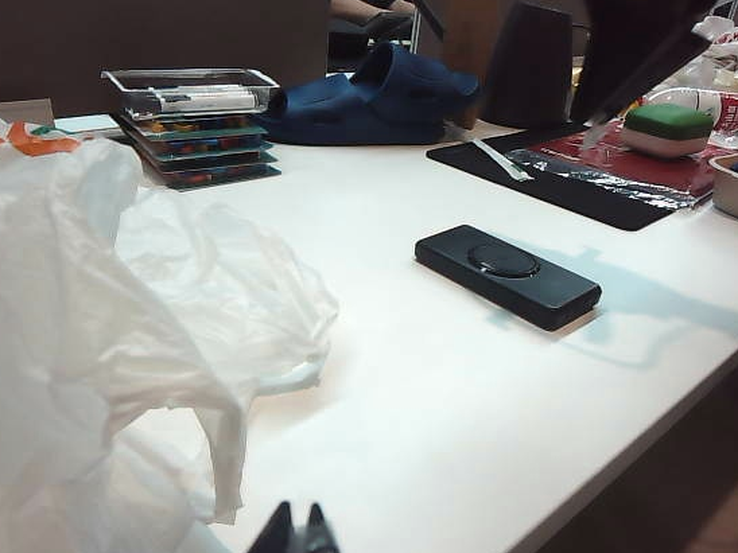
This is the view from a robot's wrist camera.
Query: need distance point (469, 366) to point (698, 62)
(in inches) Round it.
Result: 39
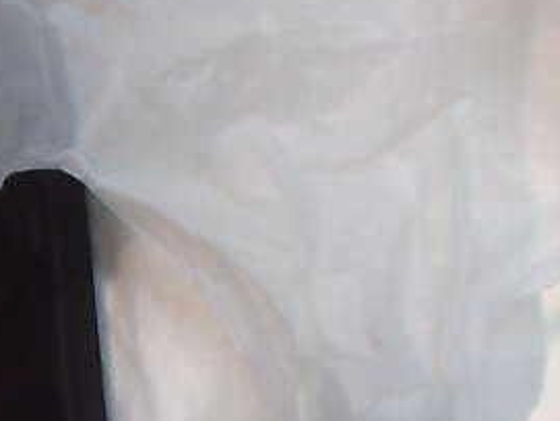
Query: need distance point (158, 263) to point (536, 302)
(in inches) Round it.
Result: 4
